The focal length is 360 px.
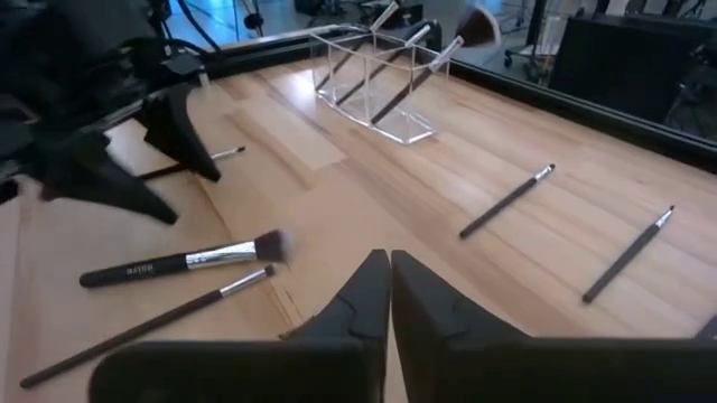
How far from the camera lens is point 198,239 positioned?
0.896 feet

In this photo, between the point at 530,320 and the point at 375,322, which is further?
the point at 530,320

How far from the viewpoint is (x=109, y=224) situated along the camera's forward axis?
28.8cm

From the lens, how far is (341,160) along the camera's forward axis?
1.174ft

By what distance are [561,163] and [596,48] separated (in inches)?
83.11

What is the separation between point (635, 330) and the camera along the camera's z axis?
20.6 cm

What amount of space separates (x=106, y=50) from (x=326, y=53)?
0.456m

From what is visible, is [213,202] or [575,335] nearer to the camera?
[575,335]

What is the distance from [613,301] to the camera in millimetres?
222

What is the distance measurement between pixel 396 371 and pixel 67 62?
0.264 m

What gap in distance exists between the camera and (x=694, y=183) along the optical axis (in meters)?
0.318

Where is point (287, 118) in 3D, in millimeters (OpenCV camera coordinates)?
(-81, -103, 436)

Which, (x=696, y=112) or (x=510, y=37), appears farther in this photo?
(x=510, y=37)

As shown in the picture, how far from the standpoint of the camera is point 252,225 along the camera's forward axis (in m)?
0.285

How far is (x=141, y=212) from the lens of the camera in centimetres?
24.8

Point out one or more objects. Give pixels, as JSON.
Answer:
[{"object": "holder", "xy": [375, 86]}]

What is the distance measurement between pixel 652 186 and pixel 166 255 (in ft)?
1.321

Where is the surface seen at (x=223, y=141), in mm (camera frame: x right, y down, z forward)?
(-143, -67, 393)
